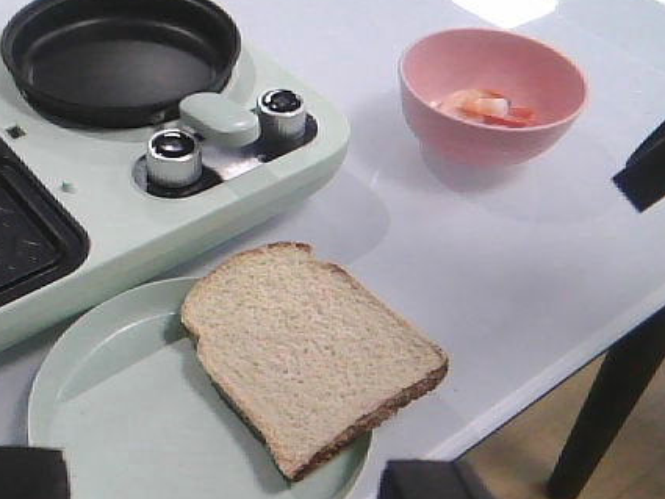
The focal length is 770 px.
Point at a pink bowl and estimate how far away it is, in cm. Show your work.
Pixel: (452, 60)
Opposite edges: (402, 96), (585, 96)
Size in pixels = 585 - 402 = 183 px
Real size ≈ 13.1 cm
Depth = focal length * real size / size in pixels = 770 * 13.1 / 183 = 55.1 cm
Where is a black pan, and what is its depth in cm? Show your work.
Pixel: (97, 58)
Opposite edges: (3, 58), (237, 58)
Size in pixels = 237 - 3 = 234 px
Real size ≈ 15.9 cm
Depth = focal length * real size / size in pixels = 770 * 15.9 / 234 = 52.3 cm
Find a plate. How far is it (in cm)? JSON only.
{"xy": [174, 482], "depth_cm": 39.9}
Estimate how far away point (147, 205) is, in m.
0.455
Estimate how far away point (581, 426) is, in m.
1.110
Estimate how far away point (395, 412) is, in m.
0.405
